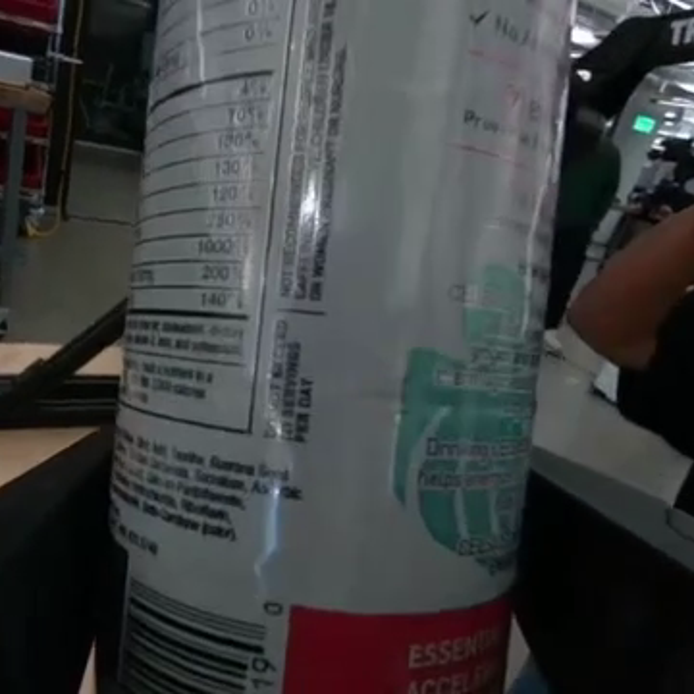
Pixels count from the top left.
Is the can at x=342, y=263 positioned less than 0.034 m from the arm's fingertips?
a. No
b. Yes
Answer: a.
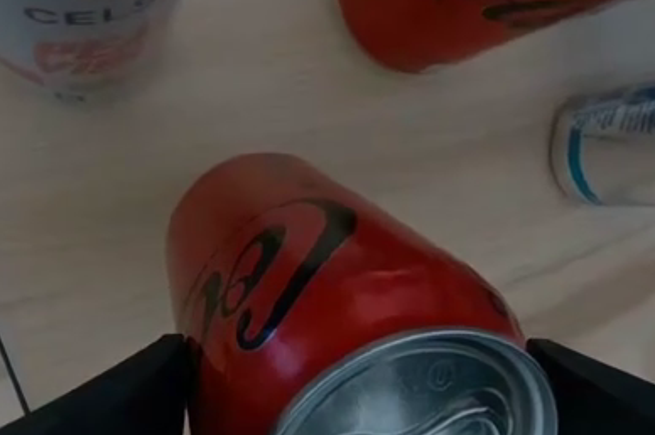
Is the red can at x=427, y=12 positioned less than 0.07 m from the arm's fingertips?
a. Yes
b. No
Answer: b.
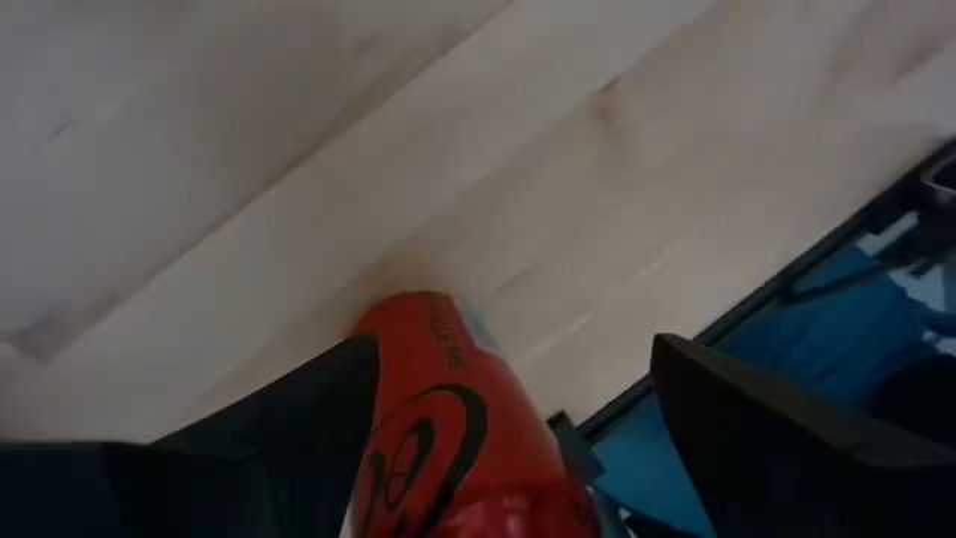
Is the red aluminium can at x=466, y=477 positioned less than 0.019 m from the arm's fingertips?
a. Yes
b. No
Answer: b.
